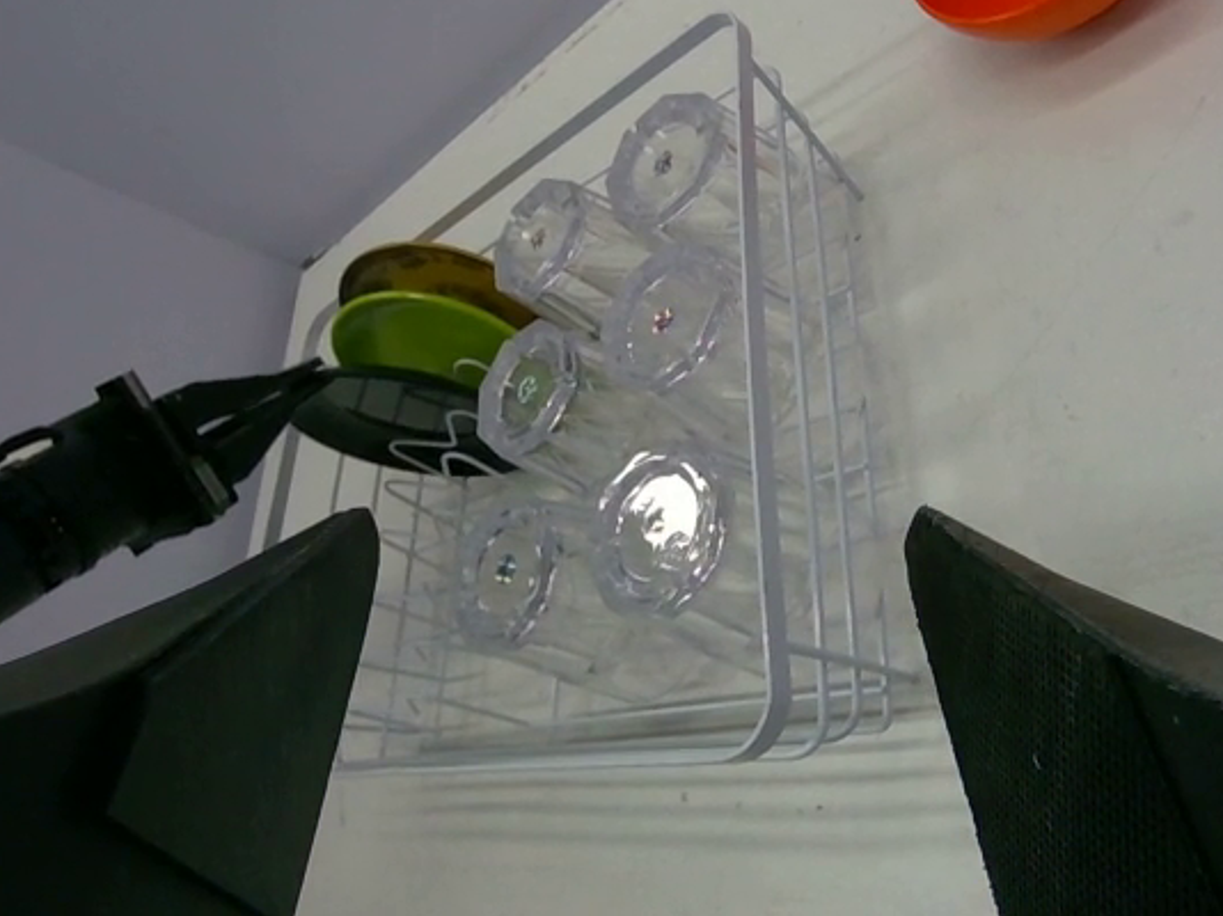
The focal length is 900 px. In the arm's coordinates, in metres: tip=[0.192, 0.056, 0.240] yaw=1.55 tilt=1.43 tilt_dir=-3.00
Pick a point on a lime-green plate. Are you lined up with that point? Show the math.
Lime-green plate: pixel (408, 330)
Going straight down, the gripper lands at: (1158, 667)
Gap right in the image ≈ -0.291 m
Gap up in the image ≈ 0.199 m
Image right, in the arm's axes = (cos(yaw), sin(yaw)) = (cos(1.55), sin(1.55)) = (0.021, 1.000)
Image up, in the arm's axes = (-sin(yaw), cos(yaw)) = (-1.000, 0.021)
Move = gap right × image right + gap up × image up = -0.291 × (0.021, 1.000) + 0.199 × (-1.000, 0.021) = (-0.205, -0.287) m
New position = tip + move = (0.192, 0.056) + (-0.205, -0.287) = (-0.013, -0.231) m
Length of the move = √((-0.205)² + (-0.287)²) = 0.353 m
Lined up (within 0.02 m)? 0.353 ≥ 0.02, so no
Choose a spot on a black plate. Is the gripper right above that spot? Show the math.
Black plate: pixel (383, 417)
Going straight down, the gripper lands at: (1158, 667)
Gap right in the image ≈ -0.343 m
Gap up in the image ≈ 0.170 m
Image right, in the arm's axes = (cos(yaw), sin(yaw)) = (cos(1.55), sin(1.55)) = (0.021, 1.000)
Image up, in the arm's axes = (-sin(yaw), cos(yaw)) = (-1.000, 0.021)
Move = gap right × image right + gap up × image up = -0.343 × (0.021, 1.000) + 0.170 × (-1.000, 0.021) = (-0.177, -0.339) m
New position = tip + move = (0.192, 0.056) + (-0.177, -0.339) = (0.015, -0.283) m
Length of the move = √((-0.177)² + (-0.339)²) = 0.382 m
Lined up (within 0.02 m)? 0.382 ≥ 0.02, so no
